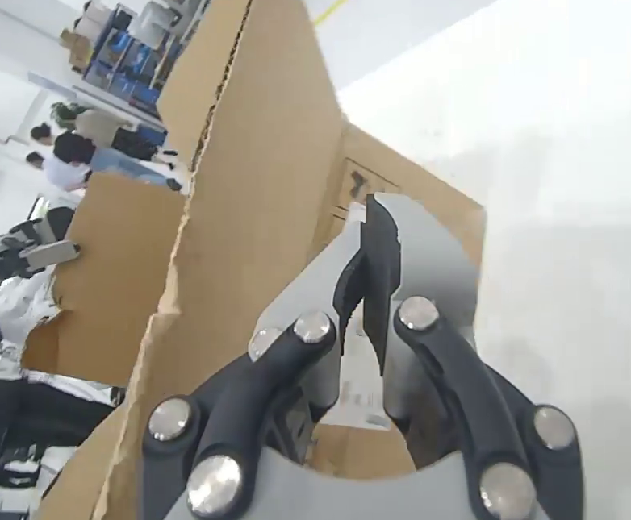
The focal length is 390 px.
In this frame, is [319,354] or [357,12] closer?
[319,354]

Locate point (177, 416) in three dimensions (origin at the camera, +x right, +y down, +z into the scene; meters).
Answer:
(-0.025, 0.028, 0.076)

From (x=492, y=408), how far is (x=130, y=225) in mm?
473

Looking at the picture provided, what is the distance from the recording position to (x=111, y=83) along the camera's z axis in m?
5.70

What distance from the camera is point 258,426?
0.07 m

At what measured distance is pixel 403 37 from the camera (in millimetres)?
1723

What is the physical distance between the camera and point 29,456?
1.84 meters

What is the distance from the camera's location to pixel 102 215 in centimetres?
46.0

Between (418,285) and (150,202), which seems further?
(150,202)

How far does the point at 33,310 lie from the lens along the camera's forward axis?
205.2 centimetres

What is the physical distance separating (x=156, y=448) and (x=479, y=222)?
0.29 metres

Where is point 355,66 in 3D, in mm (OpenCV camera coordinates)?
(203, -1067, 2043)

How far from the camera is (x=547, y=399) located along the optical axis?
0.769 ft

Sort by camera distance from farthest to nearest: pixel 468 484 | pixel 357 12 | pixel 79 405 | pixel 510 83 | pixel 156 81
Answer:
pixel 156 81 → pixel 357 12 → pixel 79 405 → pixel 510 83 → pixel 468 484

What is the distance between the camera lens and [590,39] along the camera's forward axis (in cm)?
26.6

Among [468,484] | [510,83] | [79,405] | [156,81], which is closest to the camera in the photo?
[468,484]

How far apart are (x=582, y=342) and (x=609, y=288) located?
0.126 feet

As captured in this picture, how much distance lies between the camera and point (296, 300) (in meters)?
0.10

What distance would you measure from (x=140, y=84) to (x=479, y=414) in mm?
6536

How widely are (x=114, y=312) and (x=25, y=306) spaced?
1926 millimetres

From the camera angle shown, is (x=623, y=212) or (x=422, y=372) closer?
(x=422, y=372)

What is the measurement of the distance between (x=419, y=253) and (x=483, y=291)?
232 mm

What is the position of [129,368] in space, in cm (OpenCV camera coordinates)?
(-19.6, 11.4, 44.9)
